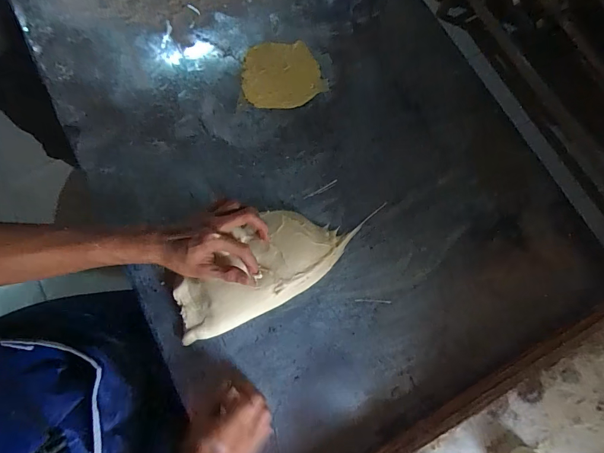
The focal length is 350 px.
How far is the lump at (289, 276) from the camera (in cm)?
47.9
